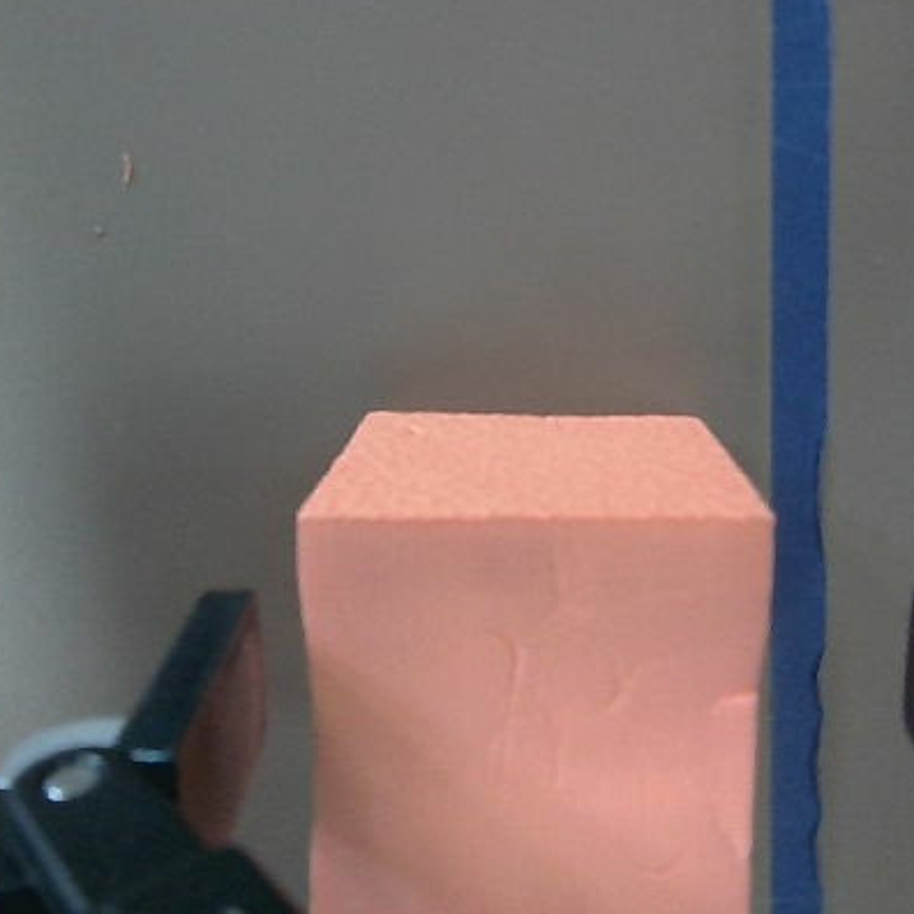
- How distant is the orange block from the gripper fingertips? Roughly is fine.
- Approx. 3 centimeters
